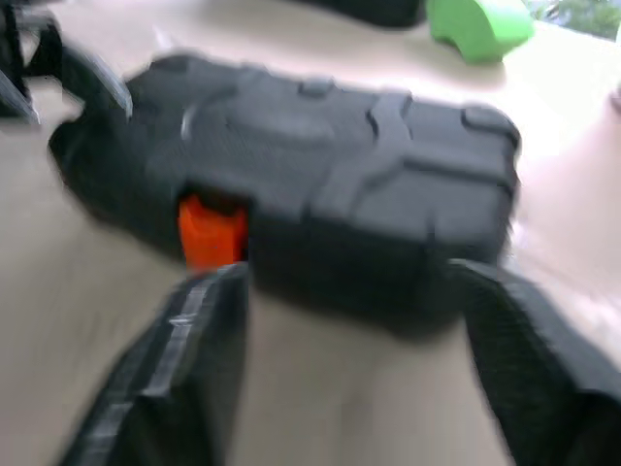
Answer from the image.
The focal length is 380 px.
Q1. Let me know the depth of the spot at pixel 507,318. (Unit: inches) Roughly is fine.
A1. 3 inches or so.

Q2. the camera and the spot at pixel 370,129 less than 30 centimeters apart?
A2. Yes

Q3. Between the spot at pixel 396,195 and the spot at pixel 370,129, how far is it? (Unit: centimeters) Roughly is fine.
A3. 5 centimeters

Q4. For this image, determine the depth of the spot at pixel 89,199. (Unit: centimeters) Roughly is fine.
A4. The camera is 19 centimeters from the spot at pixel 89,199.

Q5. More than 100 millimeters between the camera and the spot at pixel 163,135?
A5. Yes

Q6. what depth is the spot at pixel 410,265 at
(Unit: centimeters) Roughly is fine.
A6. The depth is 14 centimeters.

